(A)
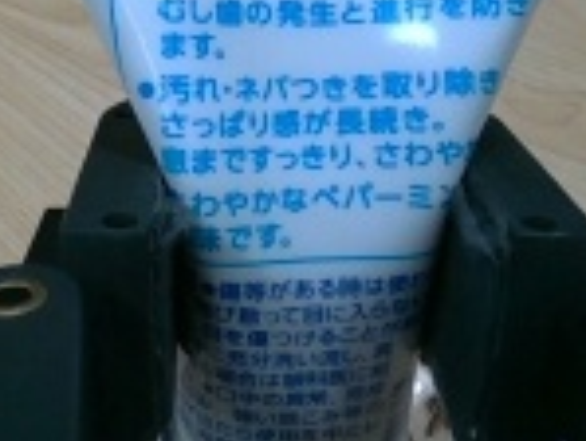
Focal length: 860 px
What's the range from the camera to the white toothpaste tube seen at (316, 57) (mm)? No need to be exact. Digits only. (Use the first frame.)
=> 81
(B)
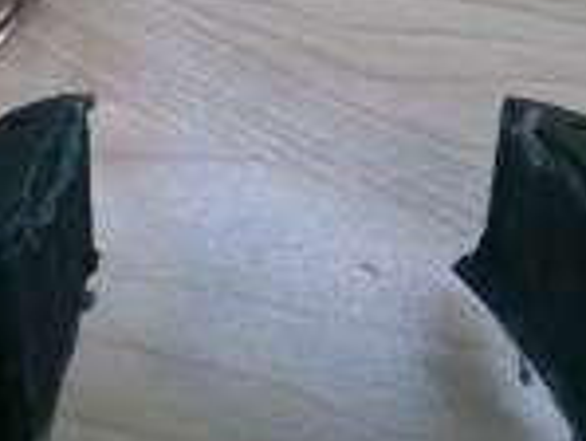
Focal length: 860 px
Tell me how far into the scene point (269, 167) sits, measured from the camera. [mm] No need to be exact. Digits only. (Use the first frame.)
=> 82
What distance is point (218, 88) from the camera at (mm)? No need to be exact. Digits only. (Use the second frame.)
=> 139
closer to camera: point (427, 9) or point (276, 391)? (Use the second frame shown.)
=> point (276, 391)
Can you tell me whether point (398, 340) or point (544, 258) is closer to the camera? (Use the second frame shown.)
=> point (544, 258)
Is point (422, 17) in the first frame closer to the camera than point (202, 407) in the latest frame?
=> yes
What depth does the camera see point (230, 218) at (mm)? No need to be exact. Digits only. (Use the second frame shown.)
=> 129
